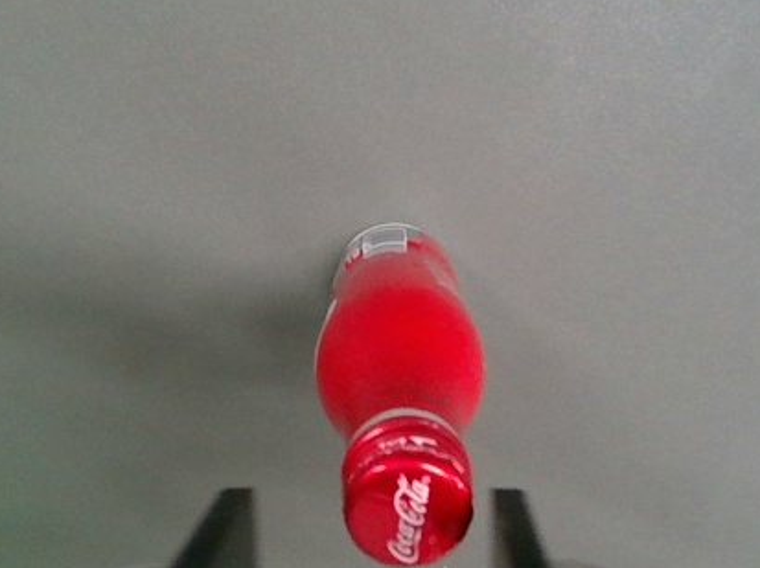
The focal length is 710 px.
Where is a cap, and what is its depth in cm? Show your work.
Pixel: (405, 465)
Opposite edges: (407, 410), (407, 565)
Size in pixels = 565 - 410 = 155 px
Real size: about 3.2 cm
Distance = focal length * real size / size in pixels = 710 * 3.2 / 155 = 14.7 cm
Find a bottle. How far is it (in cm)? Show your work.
Pixel: (402, 359)
Opposite edges: (319, 394), (481, 394)
Size in pixels = 481 - 319 = 162 px
Real size: about 4.4 cm
Distance = focal length * real size / size in pixels = 710 * 4.4 / 162 = 19.3 cm
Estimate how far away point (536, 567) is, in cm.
11.4
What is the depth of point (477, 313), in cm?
32.6
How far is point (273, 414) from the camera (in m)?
0.333
